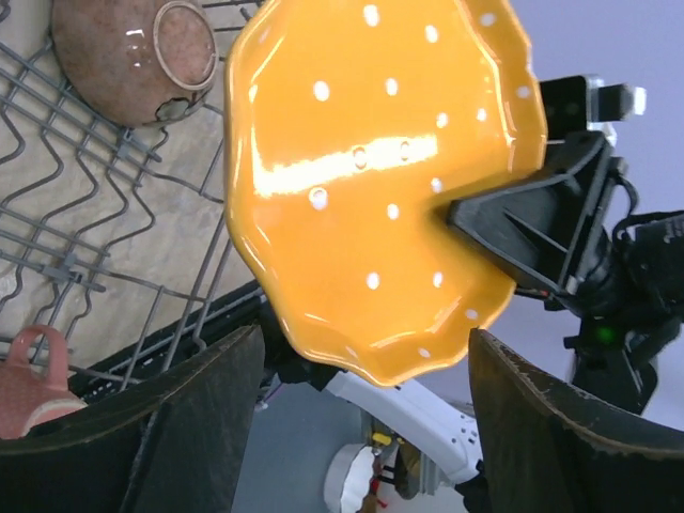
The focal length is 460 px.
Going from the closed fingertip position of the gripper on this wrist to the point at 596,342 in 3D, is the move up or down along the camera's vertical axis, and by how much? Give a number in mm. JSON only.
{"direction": "down", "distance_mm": 39}

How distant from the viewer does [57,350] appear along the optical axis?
33.9cm

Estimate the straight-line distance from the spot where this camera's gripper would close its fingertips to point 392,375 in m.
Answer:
0.065

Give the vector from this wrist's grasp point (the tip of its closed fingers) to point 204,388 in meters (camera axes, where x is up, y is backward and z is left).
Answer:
(-0.003, 0.047, 0.037)

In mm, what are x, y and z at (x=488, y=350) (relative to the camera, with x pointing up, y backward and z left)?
(-24, -115, -38)

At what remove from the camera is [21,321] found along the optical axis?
37.9 cm

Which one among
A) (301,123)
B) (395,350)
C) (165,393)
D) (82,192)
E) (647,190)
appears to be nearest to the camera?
(165,393)

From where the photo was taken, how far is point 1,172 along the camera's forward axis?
0.353 meters

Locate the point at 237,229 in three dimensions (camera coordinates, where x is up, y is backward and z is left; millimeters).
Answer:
(9, -152, 33)

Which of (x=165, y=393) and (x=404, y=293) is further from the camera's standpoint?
(x=404, y=293)

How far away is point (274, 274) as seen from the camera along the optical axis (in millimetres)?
170

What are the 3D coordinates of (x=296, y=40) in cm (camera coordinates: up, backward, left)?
(7.5, -16.2, 1.5)

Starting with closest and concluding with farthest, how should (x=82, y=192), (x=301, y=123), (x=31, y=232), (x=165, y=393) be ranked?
(x=165, y=393)
(x=301, y=123)
(x=31, y=232)
(x=82, y=192)

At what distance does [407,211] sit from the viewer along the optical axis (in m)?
0.211

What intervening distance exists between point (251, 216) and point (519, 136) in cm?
16.3

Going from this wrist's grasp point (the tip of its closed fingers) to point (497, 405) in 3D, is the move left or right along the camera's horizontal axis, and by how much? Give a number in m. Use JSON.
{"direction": "right", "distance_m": 0.029}

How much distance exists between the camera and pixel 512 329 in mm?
737

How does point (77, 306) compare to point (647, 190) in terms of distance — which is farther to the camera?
point (647, 190)

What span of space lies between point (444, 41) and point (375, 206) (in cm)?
8.4

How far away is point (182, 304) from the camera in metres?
0.518

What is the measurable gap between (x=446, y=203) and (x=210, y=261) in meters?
0.380

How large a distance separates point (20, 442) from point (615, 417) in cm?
9.0

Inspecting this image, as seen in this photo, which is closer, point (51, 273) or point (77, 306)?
point (51, 273)

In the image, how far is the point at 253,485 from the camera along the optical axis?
2.171 ft

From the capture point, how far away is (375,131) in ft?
0.636

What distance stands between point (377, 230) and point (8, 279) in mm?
311

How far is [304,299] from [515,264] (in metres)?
0.113
